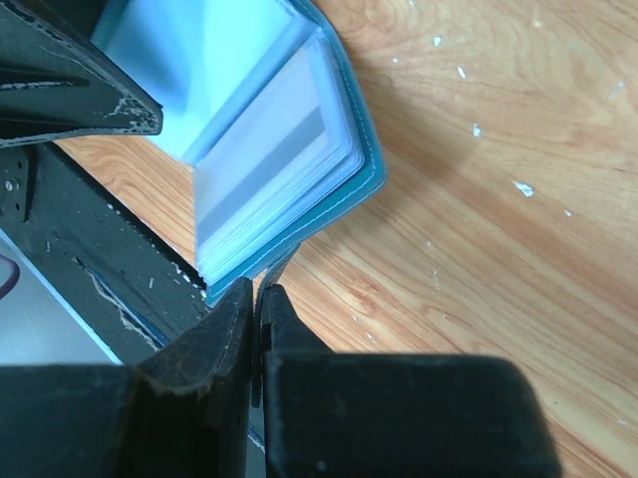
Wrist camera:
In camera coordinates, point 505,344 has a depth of 7 inches.
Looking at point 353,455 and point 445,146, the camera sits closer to point 353,455.
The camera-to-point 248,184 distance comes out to 7 inches.
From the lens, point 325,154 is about 6 inches away.
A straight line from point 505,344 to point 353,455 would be 6 inches long.
